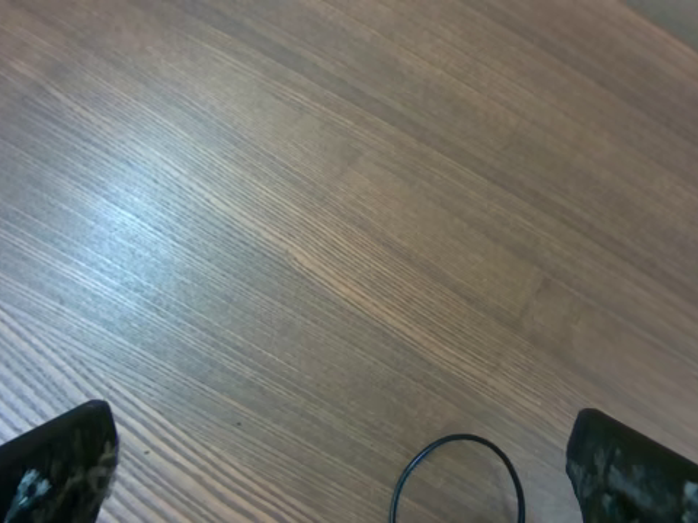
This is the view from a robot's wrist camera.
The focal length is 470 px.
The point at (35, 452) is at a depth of 7.1 centimeters.
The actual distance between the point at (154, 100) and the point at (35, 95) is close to 7.8 centimeters.
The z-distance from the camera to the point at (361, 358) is 31.3 centimeters.
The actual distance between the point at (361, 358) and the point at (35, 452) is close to 25.1 centimeters.
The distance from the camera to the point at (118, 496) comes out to 26.9 centimeters.
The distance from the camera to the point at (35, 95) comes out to 31.9 centimeters.
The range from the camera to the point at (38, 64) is 32.5 centimeters.
